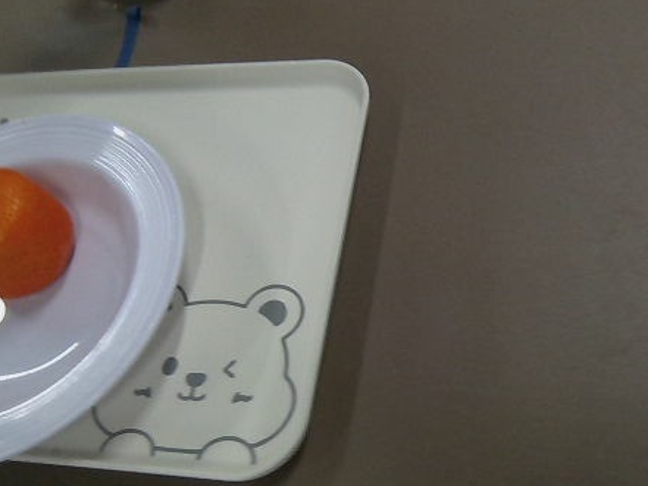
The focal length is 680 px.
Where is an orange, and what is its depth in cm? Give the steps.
Position in the image: (12, 238)
Endpoints: (11, 169), (11, 297)
Size in the image = 297 − 169 = 128 px
Real size ≈ 7.2 cm
Depth = focal length × real size / size in the image = 680 × 7.2 / 128 = 38.2 cm
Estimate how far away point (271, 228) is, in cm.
39.9
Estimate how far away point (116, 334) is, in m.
0.353
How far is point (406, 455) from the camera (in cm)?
33.2
